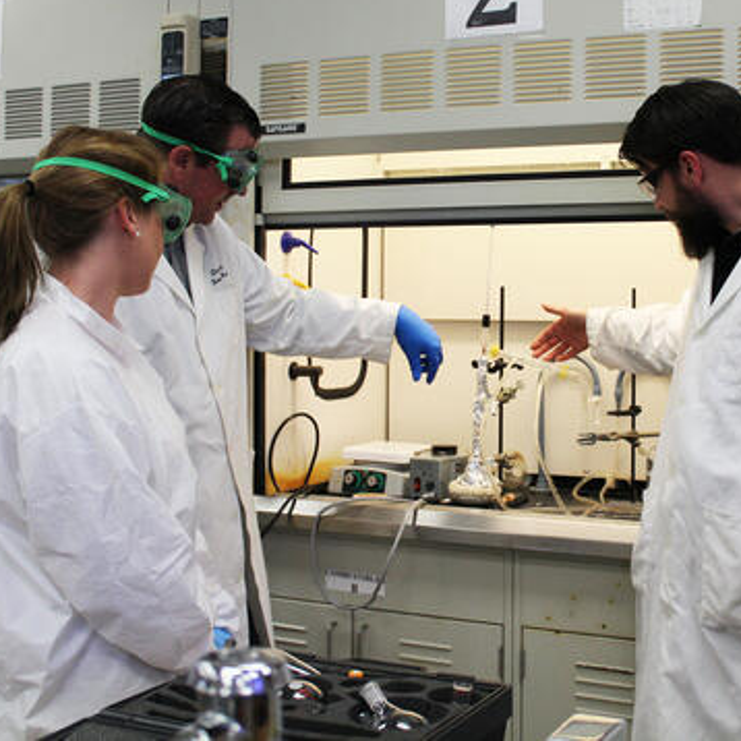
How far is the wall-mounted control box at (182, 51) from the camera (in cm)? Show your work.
Edges: (179, 15), (180, 76)
Real size ≈ 16.1 cm
Size in the image = √((180 - 179)² + (76 - 15)²) = 61 px
Focal length ≈ 980 px
Distance = focal length × real size / size in the image = 980 × 16.1 / 61 = 258.7 cm
